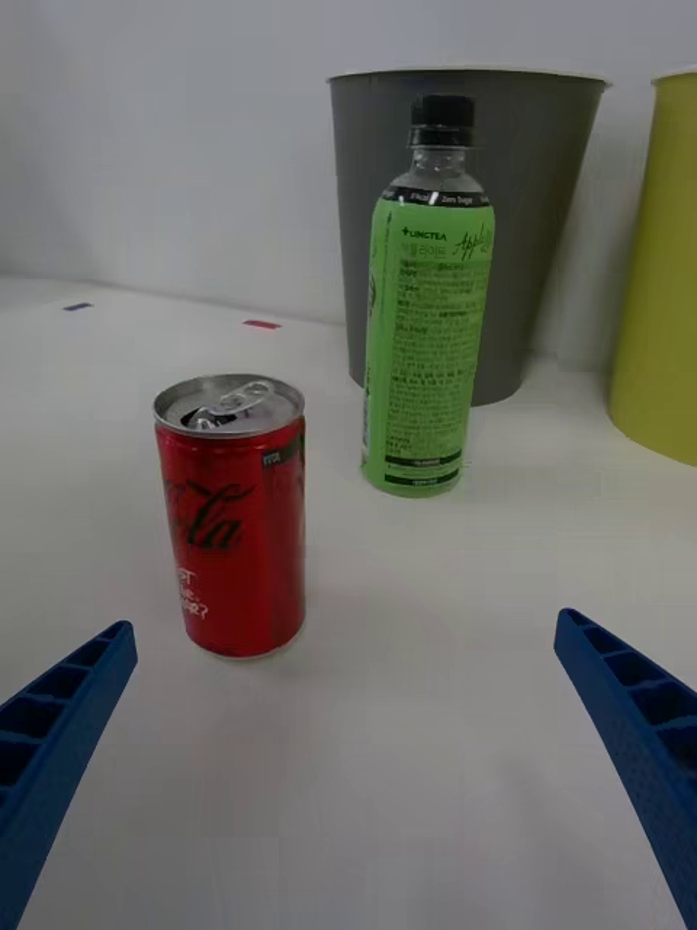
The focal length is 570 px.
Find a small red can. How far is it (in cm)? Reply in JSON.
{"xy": [231, 535], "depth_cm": 19.5}
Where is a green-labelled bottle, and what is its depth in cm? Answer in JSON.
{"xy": [424, 298], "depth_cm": 28.0}
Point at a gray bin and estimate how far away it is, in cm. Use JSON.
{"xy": [537, 218], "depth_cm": 39.1}
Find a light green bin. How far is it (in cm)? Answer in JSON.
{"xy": [661, 278], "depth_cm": 36.6}
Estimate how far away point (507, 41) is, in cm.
46.4
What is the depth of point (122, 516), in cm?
31.5
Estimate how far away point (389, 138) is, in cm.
36.7
